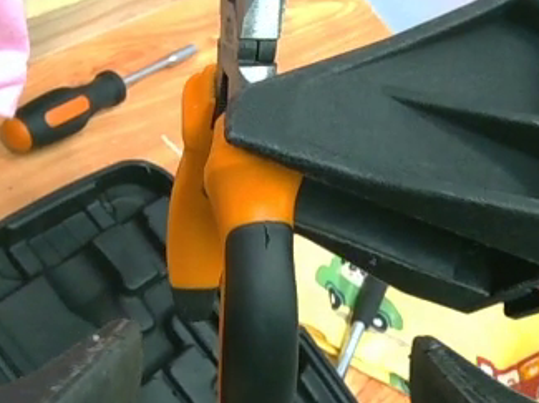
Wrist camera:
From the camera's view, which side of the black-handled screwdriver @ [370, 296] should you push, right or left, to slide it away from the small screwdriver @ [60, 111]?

Left.

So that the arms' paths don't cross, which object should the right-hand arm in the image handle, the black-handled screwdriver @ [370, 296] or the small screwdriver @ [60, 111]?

The black-handled screwdriver.

